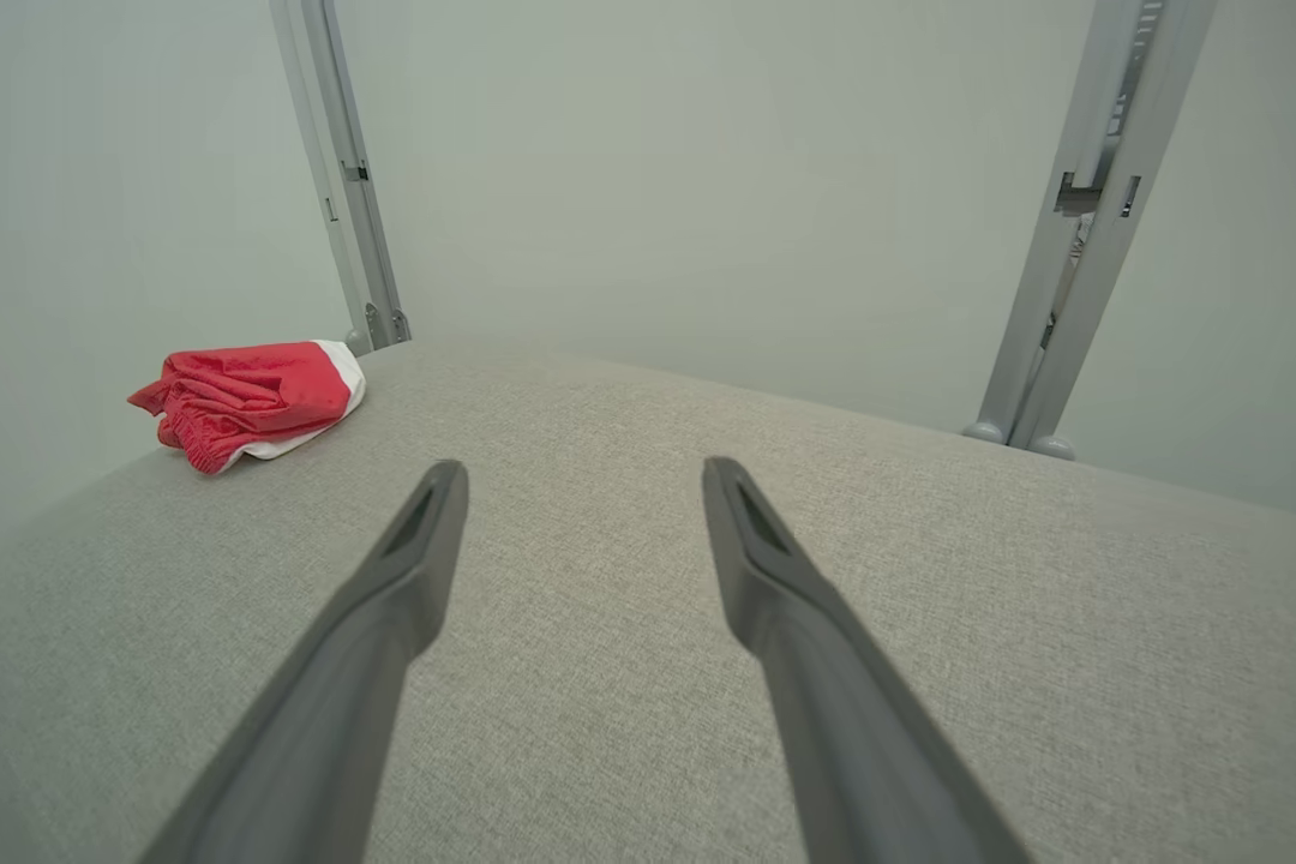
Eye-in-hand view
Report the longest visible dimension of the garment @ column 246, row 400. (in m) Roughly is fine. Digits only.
0.16
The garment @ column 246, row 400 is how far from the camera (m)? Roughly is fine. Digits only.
0.45
